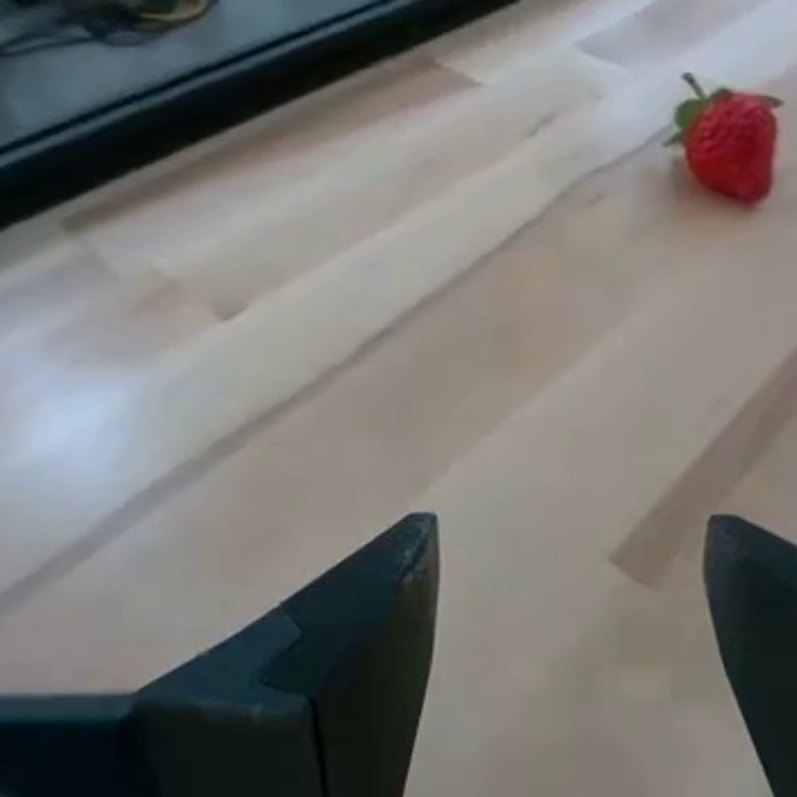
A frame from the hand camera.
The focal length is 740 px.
### What gripper opening do I need for the loose strawberry? [cm]
3.3

